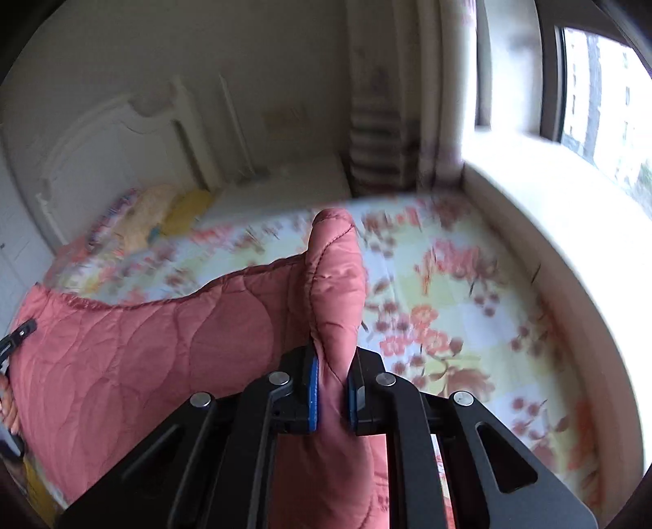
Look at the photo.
Estimate the distance from the camera to point 379,75. Use cm.
Answer: 54
How far apart are the floral bedsheet @ 468,325 and point 379,75 in real space, point to point? Use cm.
Answer: 68
Now find how far point 474,388 is from point 293,96. Use cm.
Answer: 108
